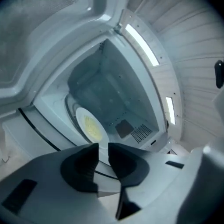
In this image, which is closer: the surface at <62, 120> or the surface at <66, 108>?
the surface at <62, 120>
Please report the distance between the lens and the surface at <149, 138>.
191 mm.
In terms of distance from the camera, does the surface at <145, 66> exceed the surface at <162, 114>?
Nope.
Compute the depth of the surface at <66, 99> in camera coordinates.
The camera is 167 mm from the surface at <66, 99>.
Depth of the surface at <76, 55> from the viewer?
I'd say 79 mm.
